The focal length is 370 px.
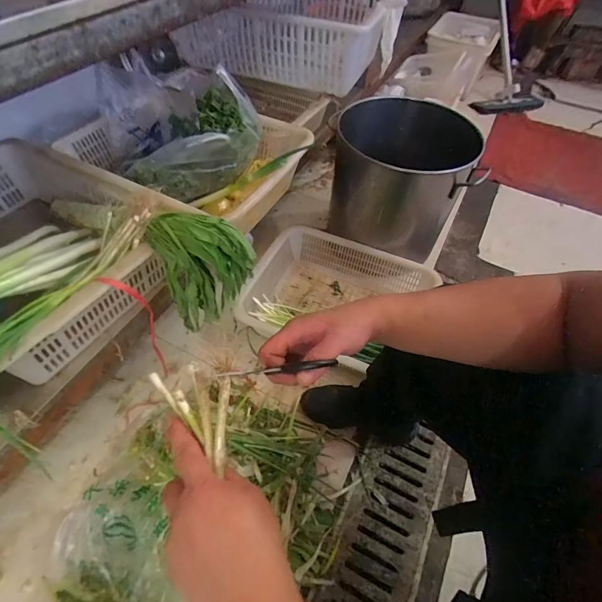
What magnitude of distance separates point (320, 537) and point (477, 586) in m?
0.32

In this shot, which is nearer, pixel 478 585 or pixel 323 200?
pixel 478 585

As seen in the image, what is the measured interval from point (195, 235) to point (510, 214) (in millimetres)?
1296

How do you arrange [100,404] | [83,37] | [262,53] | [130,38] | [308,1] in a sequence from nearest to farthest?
1. [83,37]
2. [130,38]
3. [100,404]
4. [262,53]
5. [308,1]

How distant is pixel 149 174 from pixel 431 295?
680 millimetres

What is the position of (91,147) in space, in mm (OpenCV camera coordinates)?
(-532, -388, 930)

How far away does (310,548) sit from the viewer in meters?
0.76

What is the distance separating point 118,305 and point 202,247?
0.773ft

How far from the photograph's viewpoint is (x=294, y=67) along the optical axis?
1.15 meters

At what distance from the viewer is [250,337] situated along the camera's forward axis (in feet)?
3.51

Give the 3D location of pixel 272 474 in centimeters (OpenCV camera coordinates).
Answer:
(-6.0, 36.2, 76.7)

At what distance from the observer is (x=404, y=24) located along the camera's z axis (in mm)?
1671

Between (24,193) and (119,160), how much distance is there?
241 mm

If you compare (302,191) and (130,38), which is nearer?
(130,38)

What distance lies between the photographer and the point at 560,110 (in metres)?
2.08

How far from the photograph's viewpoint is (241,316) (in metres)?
0.97

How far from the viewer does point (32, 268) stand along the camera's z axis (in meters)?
0.68

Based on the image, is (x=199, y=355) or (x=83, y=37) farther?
(x=199, y=355)

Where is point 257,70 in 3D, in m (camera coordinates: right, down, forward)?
(-0.142, -0.745, 1.188)

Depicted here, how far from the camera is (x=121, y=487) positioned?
72.4 cm

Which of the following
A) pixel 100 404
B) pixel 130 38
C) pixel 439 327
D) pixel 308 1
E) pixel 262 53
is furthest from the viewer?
pixel 308 1

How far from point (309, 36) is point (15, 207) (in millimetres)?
910

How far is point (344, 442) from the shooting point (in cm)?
89.2
